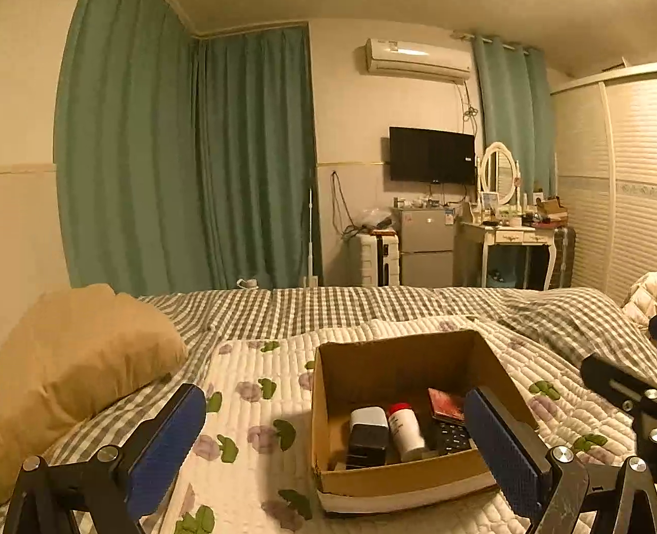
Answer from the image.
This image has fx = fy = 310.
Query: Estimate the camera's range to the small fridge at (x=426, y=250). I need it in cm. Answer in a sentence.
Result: Along the camera's viewing axis, the small fridge at (x=426, y=250) is 214 cm out.
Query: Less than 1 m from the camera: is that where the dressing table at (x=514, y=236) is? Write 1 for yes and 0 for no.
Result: 0
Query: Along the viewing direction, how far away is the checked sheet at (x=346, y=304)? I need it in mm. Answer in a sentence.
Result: The z-distance from the camera to the checked sheet at (x=346, y=304) is 710 mm.
